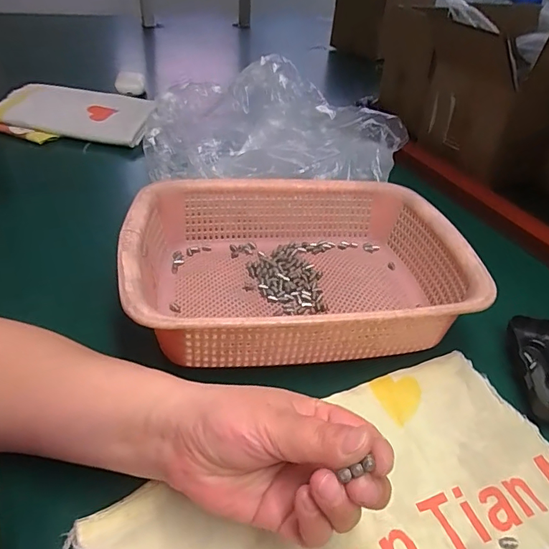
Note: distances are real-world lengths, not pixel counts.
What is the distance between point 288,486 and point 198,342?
0.405 ft

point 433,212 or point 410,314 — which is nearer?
point 410,314

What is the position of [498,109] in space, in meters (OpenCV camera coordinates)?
(0.314, -0.231, 0.610)

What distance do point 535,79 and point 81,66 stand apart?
4.408ft

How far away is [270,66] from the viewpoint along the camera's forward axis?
2.198 ft

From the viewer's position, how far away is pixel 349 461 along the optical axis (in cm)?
19.9

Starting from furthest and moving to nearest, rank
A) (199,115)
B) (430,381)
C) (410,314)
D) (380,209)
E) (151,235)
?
1. (199,115)
2. (380,209)
3. (151,235)
4. (430,381)
5. (410,314)

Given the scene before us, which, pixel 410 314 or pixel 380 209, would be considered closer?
pixel 410 314

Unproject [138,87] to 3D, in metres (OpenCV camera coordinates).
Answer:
(-0.261, -0.363, 0.874)

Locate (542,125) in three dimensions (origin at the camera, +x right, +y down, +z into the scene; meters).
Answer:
(0.382, -0.213, 0.617)

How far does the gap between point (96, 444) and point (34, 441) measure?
0.152 ft

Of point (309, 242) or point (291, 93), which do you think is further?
point (291, 93)

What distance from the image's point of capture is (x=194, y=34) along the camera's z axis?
1.433 metres

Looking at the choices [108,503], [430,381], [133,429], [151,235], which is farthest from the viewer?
[151,235]

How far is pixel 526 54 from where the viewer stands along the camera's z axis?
2.058ft

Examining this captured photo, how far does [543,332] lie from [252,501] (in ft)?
1.045

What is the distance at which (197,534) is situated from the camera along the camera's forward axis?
0.265 m

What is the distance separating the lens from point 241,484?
233 millimetres

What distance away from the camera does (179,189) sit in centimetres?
44.9

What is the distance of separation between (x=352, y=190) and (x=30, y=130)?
0.513 m

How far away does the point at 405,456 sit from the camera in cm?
31.2

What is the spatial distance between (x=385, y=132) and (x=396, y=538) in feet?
1.452

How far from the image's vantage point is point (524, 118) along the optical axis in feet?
1.991
